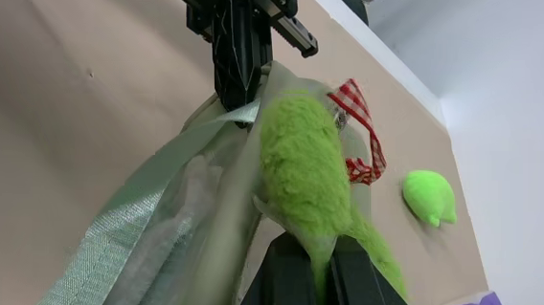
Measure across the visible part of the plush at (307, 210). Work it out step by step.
Actual size: about 1.8 cm
Opposite edges: (280, 223), (351, 192)
Size in pixels = sqrt((351 - 280)^2 + (223 - 192)^2) = 77 px
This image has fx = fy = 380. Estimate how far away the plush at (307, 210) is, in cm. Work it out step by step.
Distance from the camera = focal length * actual size / size in pixels = 380 * 1.8 / 77 = 8.9 cm
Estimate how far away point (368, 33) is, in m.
0.795
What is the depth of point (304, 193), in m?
0.082
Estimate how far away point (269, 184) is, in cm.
8.9
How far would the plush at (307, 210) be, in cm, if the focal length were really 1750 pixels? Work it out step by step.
Distance from the camera = focal length * actual size / size in pixels = 1750 * 1.8 / 77 = 40.9 cm
